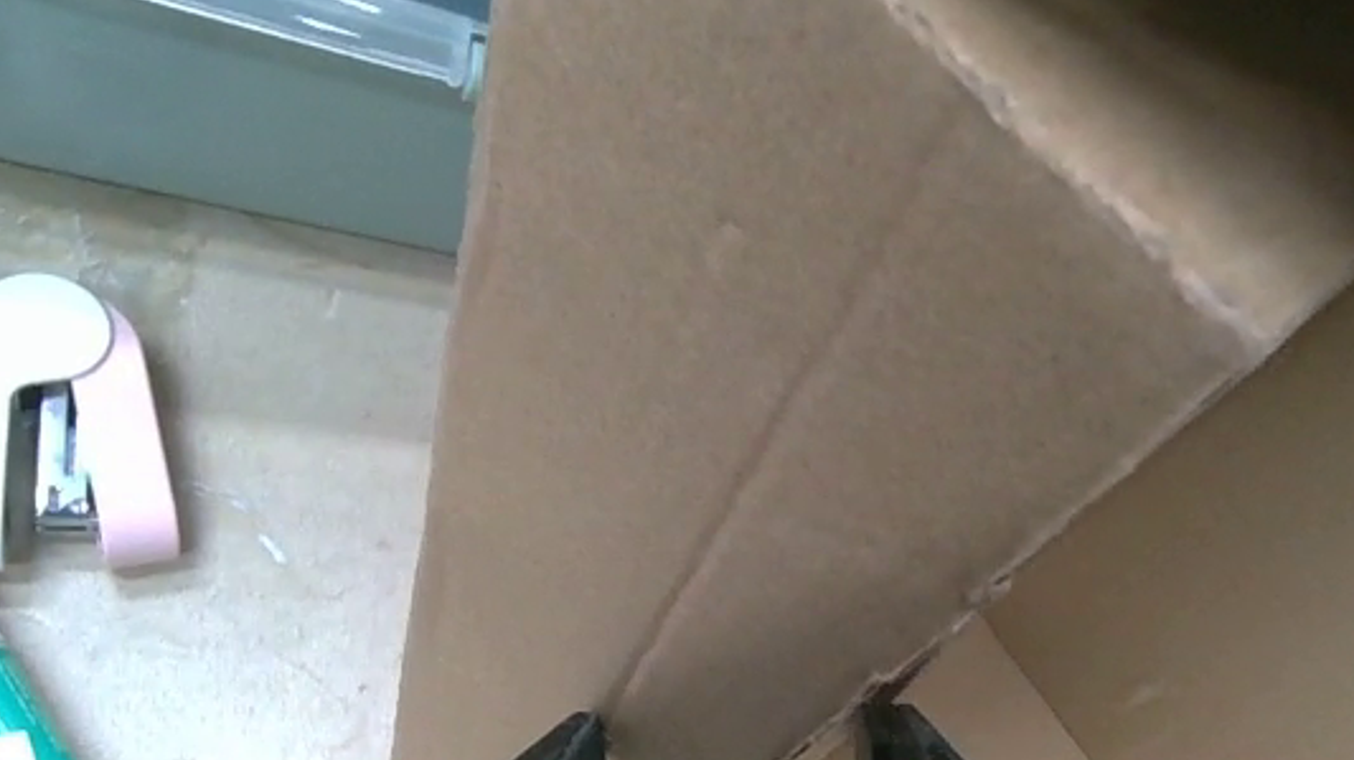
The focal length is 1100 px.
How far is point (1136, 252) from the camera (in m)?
0.07
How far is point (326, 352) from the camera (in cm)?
30.1
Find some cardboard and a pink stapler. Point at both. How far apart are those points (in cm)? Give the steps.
Cardboard: pixel (933, 189), depth ≈ 8.0 cm
Pink stapler: pixel (57, 382), depth ≈ 24.3 cm
Difference across the image ≈ 17.7 cm
Depth difference = 24.3 - 8.0 = 16.3 cm
Total distance = sqrt(difference across the image^2 + depth difference^2) = sqrt(17.7^2 + 16.3^2) = 24.1 cm
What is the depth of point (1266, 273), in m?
0.07
